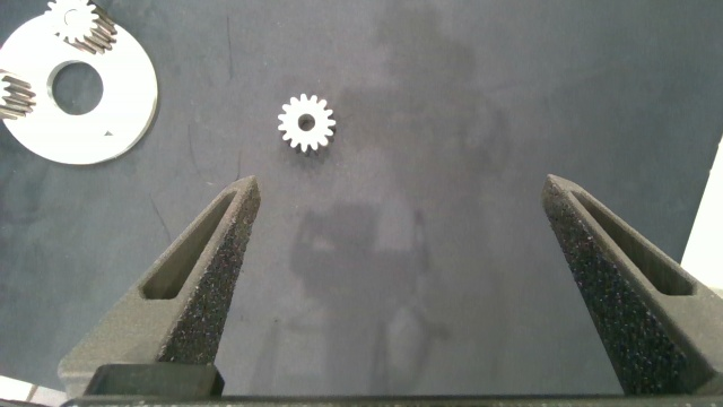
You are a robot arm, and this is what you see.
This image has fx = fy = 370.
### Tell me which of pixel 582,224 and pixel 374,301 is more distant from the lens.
Pixel 374,301 is further.

